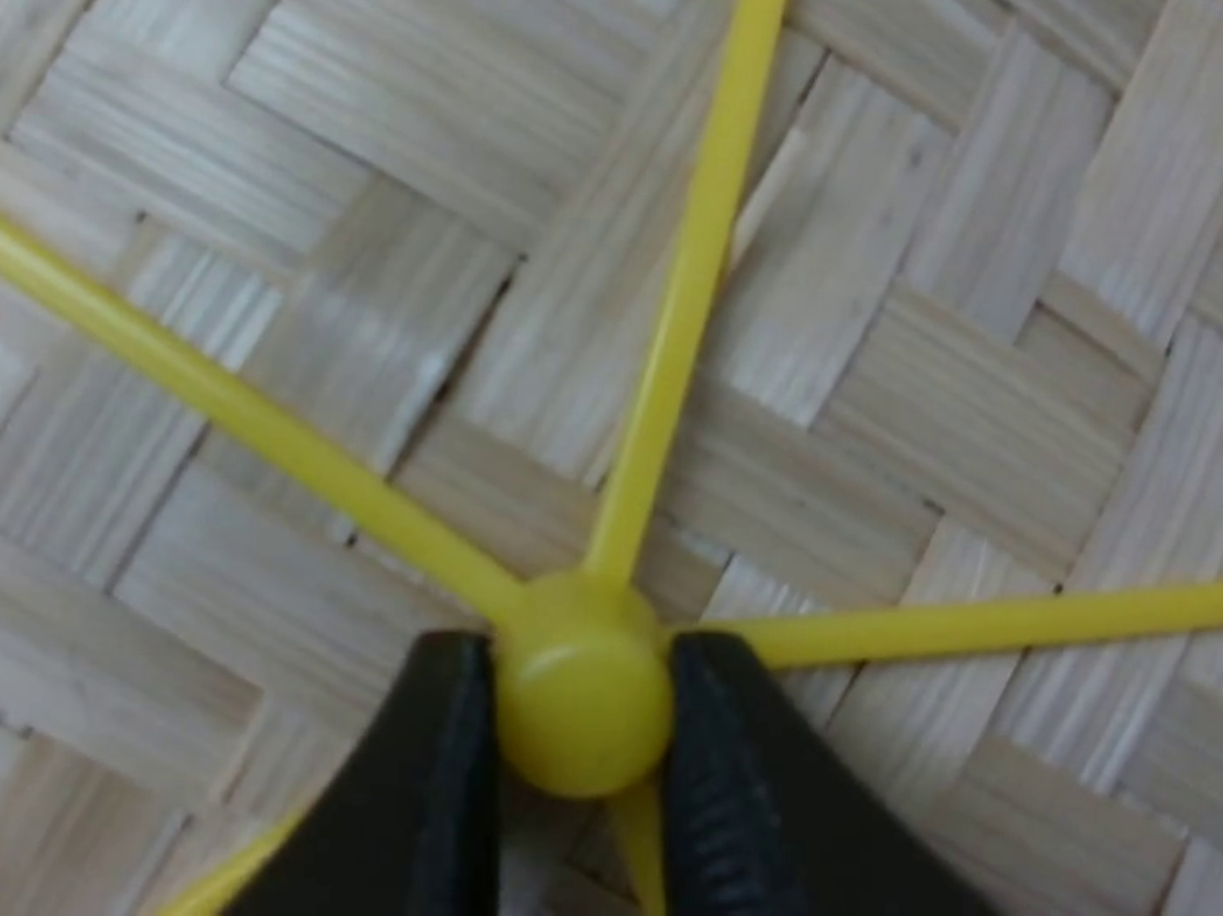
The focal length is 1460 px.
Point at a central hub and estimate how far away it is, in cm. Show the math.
Position in the image: (580, 643)
Edges: (580, 574), (586, 798)
Size in the image = √((586 − 580)² + (798 − 574)²) = 224 px
Actual size ≈ 1.7 cm
Depth = focal length × actual size / size in the image = 1460 × 1.7 / 224 = 11.1 cm
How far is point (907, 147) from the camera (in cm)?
12.9
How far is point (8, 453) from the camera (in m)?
0.120
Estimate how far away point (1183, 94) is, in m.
0.133
